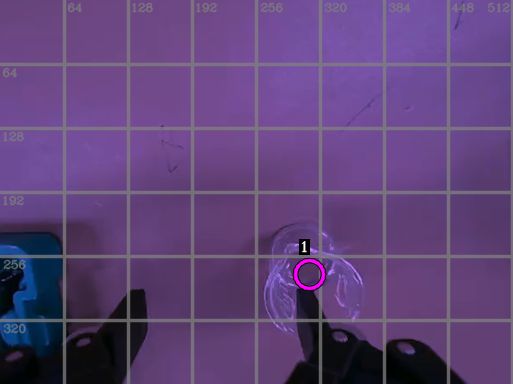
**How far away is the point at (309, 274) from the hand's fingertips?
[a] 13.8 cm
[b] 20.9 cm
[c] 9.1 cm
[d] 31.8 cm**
[c]

